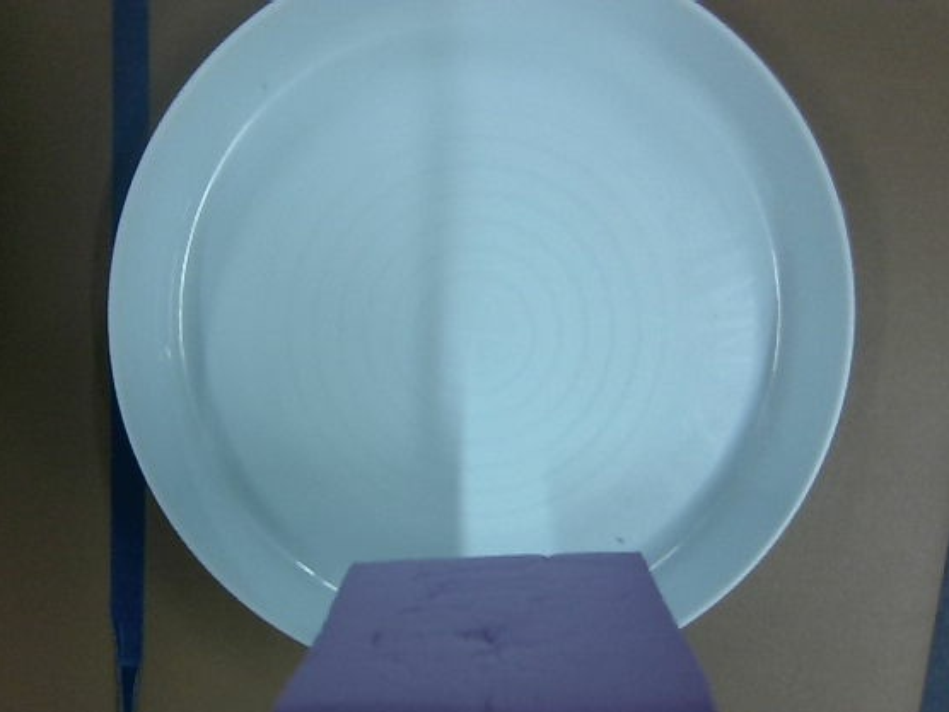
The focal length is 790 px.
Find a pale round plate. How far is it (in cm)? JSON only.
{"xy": [482, 277], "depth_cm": 21.7}
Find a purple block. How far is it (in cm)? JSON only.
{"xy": [526, 687], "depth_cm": 11.8}
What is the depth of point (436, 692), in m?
0.117
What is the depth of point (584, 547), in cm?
22.8
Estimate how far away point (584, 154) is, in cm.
21.1
